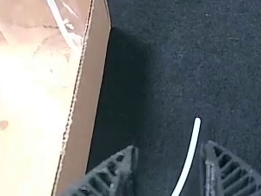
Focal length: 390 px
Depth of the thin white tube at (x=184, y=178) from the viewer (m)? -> It's roughly 0.202 m from the lens.
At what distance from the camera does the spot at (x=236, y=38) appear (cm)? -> Roughly 23.9 cm.
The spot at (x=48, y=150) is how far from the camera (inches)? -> Somewhere near 8.7 in.
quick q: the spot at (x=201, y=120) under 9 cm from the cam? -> nope
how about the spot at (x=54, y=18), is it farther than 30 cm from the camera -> nope
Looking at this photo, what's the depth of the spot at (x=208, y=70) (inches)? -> That's 9.1 in.
